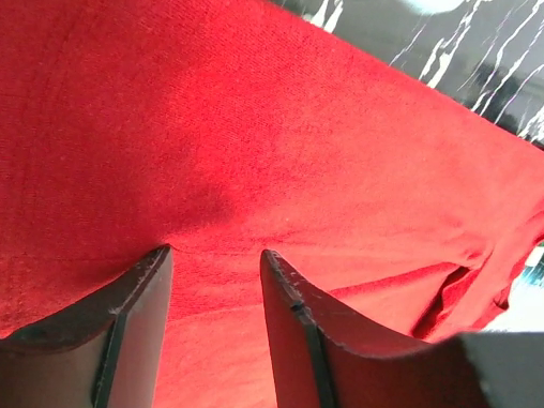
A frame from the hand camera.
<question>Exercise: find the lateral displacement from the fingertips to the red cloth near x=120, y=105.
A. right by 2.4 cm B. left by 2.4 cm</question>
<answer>B</answer>
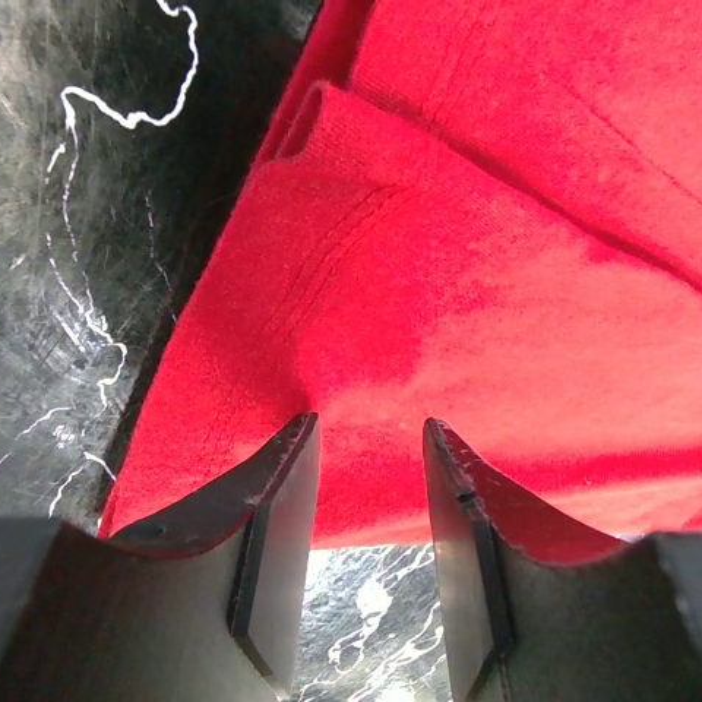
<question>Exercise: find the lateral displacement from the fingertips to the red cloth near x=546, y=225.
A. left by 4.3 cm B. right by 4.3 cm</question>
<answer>B</answer>
